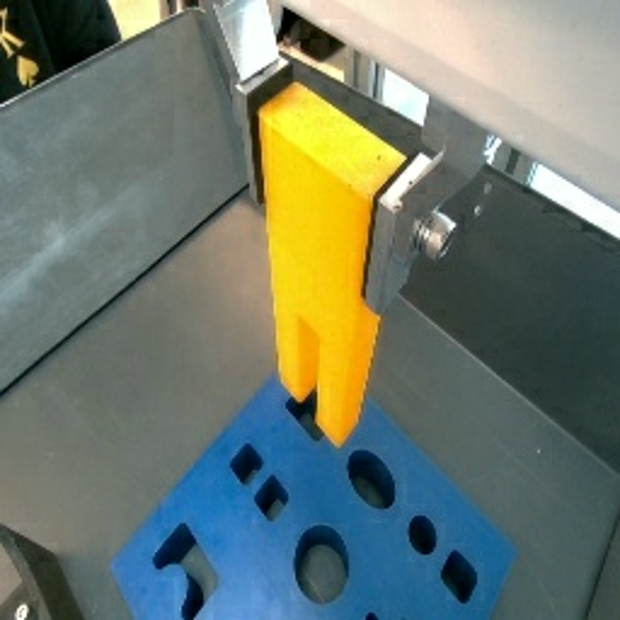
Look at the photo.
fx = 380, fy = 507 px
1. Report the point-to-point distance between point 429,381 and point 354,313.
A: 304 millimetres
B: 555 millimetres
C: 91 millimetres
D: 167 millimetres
A: 304 millimetres
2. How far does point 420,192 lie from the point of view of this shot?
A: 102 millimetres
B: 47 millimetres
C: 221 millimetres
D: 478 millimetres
A: 102 millimetres
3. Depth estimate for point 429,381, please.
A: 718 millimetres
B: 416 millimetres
B: 416 millimetres
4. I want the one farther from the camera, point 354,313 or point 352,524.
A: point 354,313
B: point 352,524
B: point 352,524
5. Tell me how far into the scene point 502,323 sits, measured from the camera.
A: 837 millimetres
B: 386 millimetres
B: 386 millimetres
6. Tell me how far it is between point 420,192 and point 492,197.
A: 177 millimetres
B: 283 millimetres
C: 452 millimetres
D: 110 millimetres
B: 283 millimetres
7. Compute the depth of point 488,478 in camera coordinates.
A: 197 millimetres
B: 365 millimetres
B: 365 millimetres
